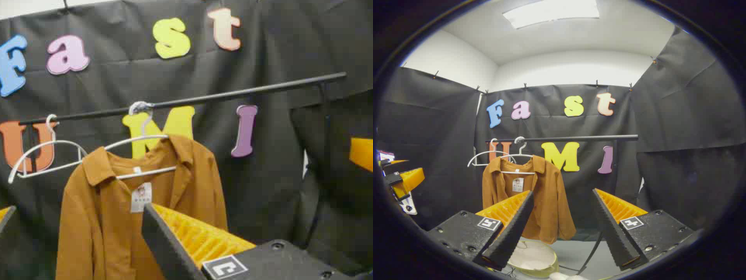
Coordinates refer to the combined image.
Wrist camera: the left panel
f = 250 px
**Not the pixel distance, the real one: how far is the brown shirt at <121, 228> from the black rail at <215, 97>?**
roughly 37.5 cm

**Is the camera more than 60 cm away from the surface at <32, 180>?**
yep

**How far away from the viewer does the brown shirt at <121, 228> sit?**
roughly 51.4 cm

